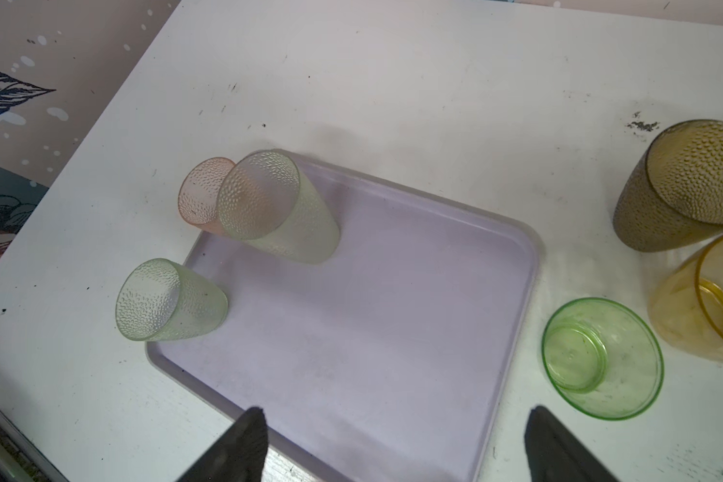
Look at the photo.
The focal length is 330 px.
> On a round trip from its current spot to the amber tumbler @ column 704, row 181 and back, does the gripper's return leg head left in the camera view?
yes
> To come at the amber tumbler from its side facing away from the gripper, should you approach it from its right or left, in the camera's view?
right
